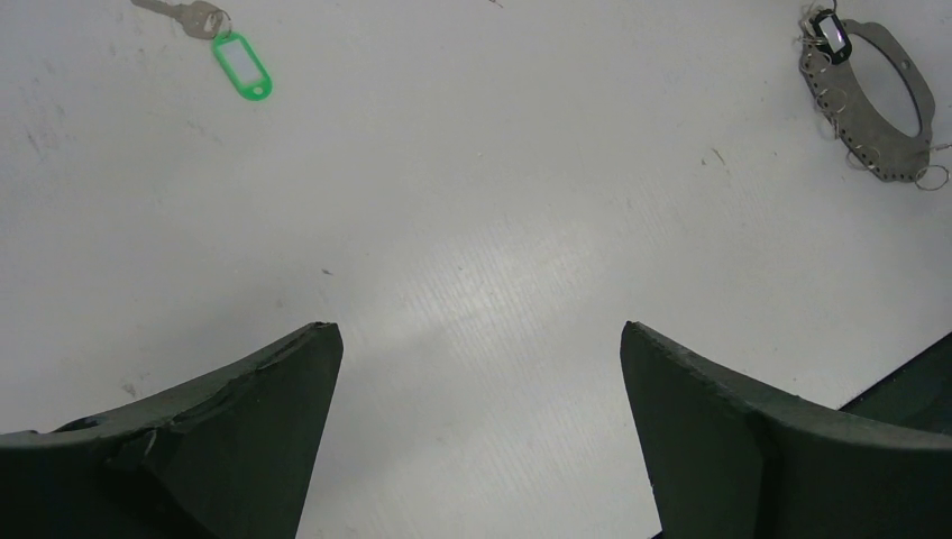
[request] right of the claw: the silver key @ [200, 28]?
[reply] no
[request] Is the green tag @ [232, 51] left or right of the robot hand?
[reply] left
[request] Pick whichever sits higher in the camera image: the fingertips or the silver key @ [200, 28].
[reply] the silver key @ [200, 28]
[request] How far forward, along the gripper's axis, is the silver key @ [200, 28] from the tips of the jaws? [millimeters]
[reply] about 245 mm
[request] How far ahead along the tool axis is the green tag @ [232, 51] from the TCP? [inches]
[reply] about 9.3 in
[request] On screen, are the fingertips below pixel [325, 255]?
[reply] yes
